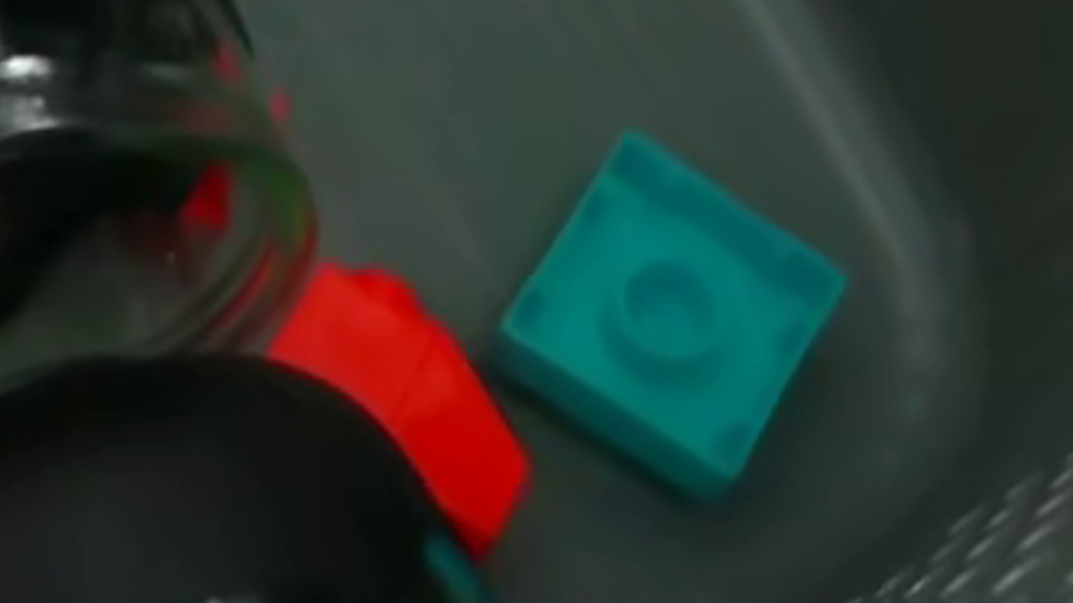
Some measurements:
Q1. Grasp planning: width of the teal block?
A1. 0.032 m.

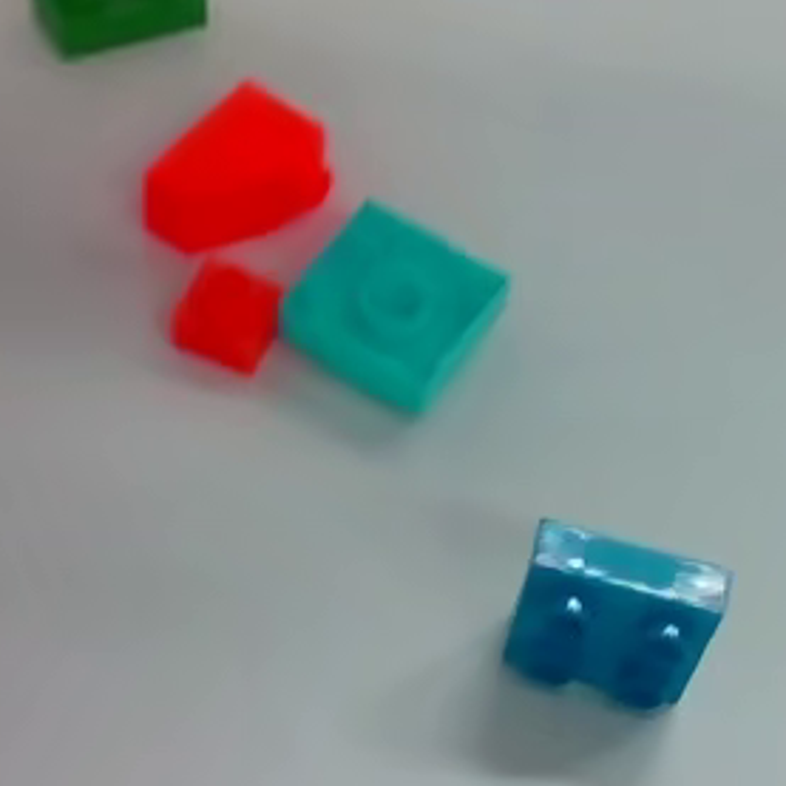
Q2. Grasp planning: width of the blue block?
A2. 0.031 m.

